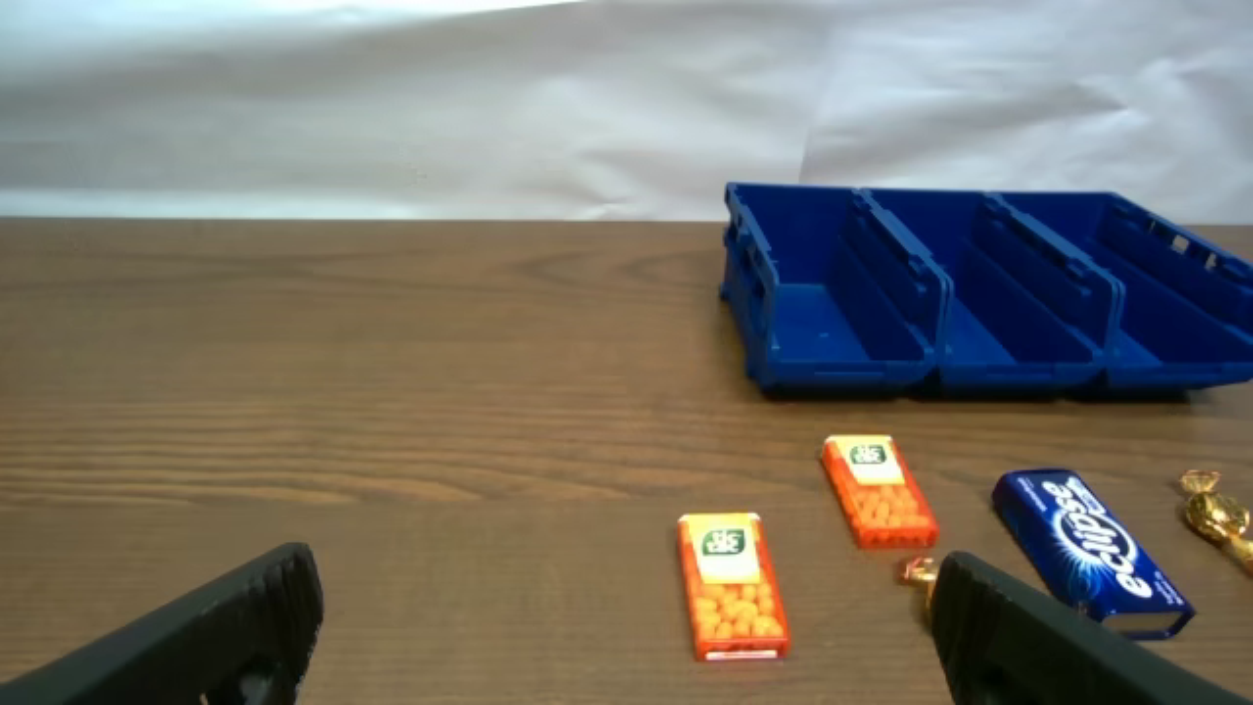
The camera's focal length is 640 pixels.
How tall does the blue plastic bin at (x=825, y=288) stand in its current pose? 8.1 centimeters.
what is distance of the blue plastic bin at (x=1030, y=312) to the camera 41.2 centimeters.
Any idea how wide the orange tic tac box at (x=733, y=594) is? 3.7 centimeters.
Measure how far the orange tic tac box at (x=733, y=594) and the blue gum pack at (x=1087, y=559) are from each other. 15.5 centimeters.
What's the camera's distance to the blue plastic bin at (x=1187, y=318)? 40.2 centimeters.
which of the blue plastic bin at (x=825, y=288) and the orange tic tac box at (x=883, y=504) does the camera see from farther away The blue plastic bin.
